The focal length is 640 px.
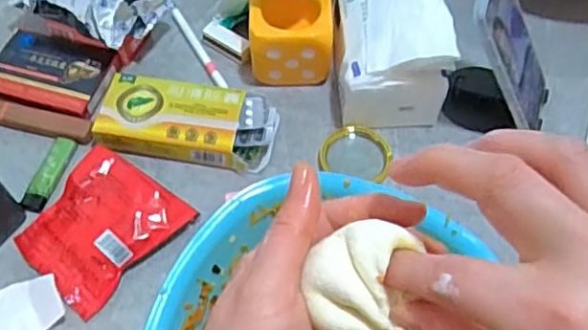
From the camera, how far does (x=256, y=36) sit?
62.4 centimetres

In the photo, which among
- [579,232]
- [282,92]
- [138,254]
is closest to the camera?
[579,232]

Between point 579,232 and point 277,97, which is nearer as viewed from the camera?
point 579,232

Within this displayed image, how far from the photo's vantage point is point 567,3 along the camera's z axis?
0.767 m

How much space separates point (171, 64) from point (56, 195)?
0.195 meters

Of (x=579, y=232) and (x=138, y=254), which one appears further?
(x=138, y=254)

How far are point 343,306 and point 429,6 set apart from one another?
409 millimetres

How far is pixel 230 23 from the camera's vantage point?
2.399 feet

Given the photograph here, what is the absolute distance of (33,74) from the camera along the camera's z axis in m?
0.674

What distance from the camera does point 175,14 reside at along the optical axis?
0.733 m

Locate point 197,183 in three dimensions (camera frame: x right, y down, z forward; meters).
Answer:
(-0.094, 0.018, 0.618)

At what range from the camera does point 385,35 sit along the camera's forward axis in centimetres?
59.9

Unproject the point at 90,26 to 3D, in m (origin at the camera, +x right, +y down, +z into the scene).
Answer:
(-0.208, -0.142, 0.645)

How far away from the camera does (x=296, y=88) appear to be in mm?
689

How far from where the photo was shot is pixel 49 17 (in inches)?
27.11

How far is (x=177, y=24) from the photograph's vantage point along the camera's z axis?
2.399 ft

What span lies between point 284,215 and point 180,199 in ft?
1.107

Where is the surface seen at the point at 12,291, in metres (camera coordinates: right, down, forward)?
(-0.249, 0.112, 0.551)

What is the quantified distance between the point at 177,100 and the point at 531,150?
1.483 ft

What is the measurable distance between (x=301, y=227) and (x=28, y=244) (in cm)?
40.3

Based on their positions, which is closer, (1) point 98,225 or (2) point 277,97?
(1) point 98,225

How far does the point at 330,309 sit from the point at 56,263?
383 millimetres

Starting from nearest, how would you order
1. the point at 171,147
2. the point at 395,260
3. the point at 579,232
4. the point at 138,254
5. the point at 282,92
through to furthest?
the point at 579,232
the point at 395,260
the point at 138,254
the point at 171,147
the point at 282,92
